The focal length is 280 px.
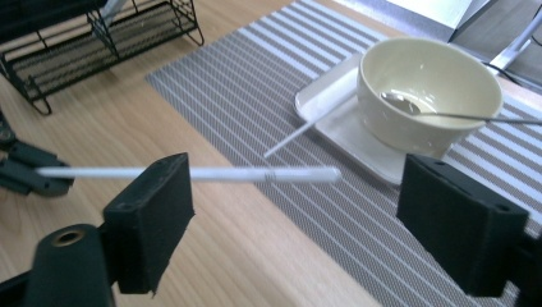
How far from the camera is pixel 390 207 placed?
0.803 feet

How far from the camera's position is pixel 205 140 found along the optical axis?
0.935 ft

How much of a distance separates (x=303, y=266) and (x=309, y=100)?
180 millimetres

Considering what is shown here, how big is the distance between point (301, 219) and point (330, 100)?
0.487 ft

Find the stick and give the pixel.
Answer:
[256, 173]

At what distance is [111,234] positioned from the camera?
6.3 cm

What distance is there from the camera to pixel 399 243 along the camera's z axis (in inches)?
8.92

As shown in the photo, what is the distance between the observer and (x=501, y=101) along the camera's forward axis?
228mm

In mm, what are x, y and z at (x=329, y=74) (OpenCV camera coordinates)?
(69, -91, 325)

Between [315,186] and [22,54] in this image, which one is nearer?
[315,186]

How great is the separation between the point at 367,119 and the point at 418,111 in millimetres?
62

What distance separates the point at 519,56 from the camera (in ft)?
4.447

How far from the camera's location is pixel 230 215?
0.238 metres

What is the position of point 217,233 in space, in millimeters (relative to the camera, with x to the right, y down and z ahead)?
(-43, 66, 229)

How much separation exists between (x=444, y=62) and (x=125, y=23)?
418 millimetres

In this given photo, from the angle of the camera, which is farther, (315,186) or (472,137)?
(472,137)

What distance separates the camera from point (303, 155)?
0.275 metres

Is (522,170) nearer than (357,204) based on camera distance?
No
